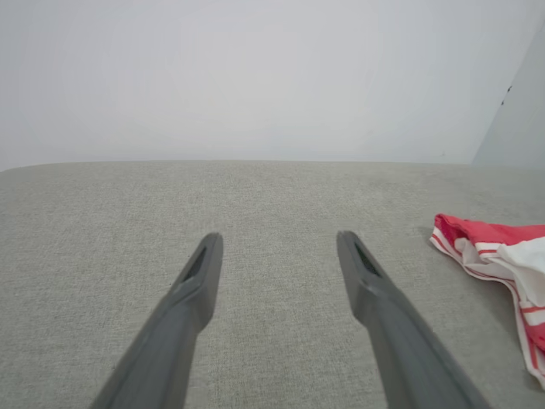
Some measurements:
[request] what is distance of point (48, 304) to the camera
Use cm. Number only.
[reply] 21.8
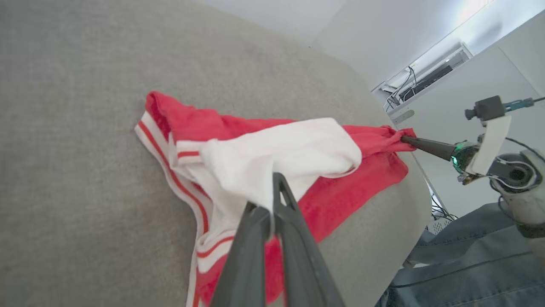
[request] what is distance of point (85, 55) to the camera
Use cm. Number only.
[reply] 18.6
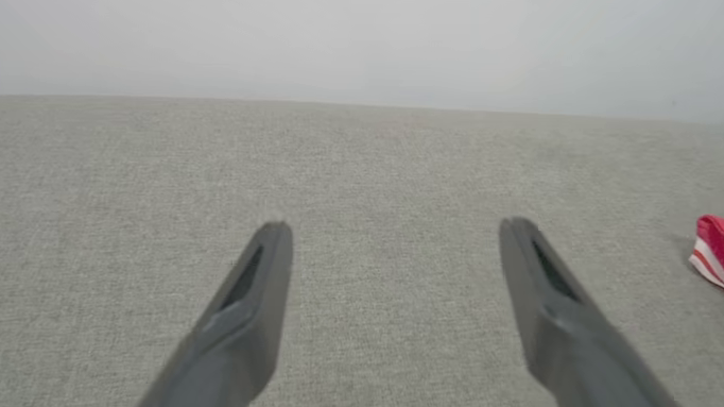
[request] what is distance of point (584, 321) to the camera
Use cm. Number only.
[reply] 7.5
